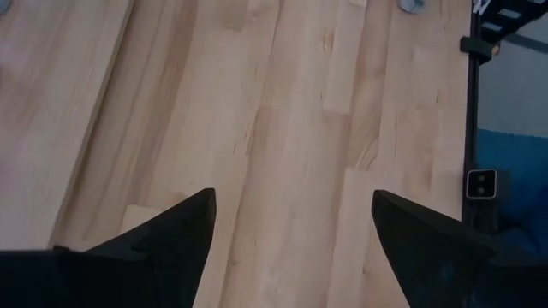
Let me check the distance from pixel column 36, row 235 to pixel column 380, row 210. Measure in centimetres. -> Approximately 34.1 centimeters.
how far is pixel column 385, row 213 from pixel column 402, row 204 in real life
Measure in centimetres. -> Estimated: 0.9 centimeters.
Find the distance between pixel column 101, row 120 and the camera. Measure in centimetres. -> Looks like 35.2 centimeters.
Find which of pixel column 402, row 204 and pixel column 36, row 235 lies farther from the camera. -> The farther one is pixel column 36, row 235.
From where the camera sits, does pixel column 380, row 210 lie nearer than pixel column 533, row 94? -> yes
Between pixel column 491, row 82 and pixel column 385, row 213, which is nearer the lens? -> pixel column 385, row 213
